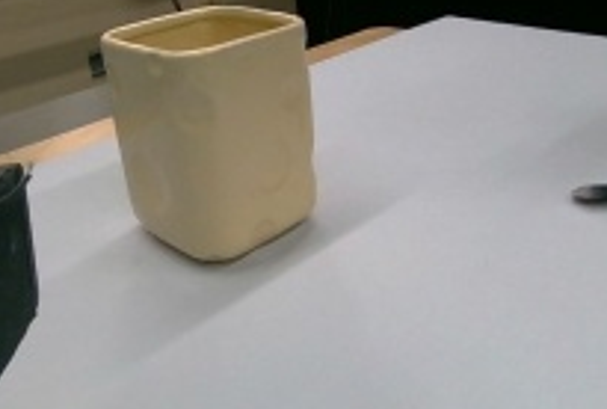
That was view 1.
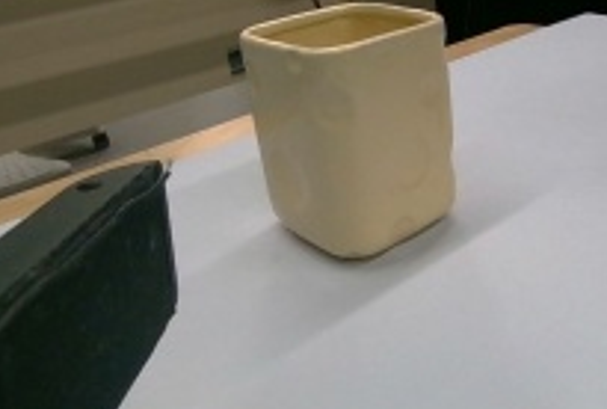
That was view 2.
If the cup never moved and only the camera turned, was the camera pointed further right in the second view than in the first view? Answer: No.
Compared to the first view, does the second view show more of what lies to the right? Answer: No.
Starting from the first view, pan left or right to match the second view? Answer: Left.
